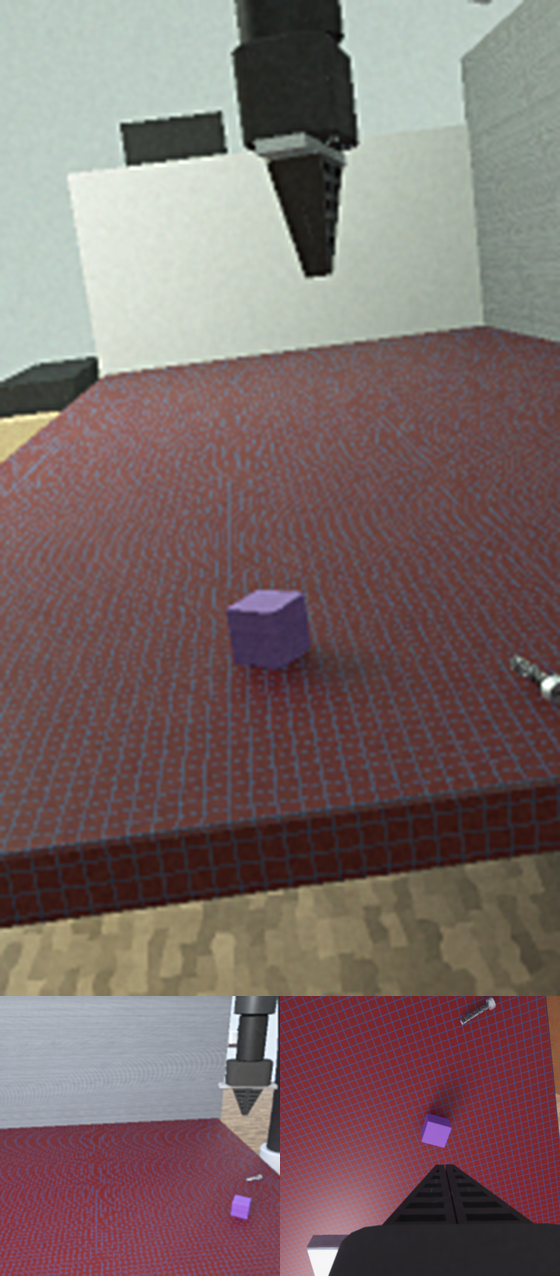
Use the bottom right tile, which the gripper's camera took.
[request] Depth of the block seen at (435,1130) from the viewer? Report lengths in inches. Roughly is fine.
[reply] It's 11 inches away.
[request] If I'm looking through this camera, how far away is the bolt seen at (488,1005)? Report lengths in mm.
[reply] The bolt seen at (488,1005) sits about 250 millimeters away.
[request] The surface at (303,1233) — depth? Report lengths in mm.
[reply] I'd estimate 383 millimeters.
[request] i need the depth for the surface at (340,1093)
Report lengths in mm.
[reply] The surface at (340,1093) sits about 294 millimeters away.
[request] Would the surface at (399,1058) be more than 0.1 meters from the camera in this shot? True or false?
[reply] True
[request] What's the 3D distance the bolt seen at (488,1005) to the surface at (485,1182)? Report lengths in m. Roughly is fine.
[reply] Just about 0.23 meters.
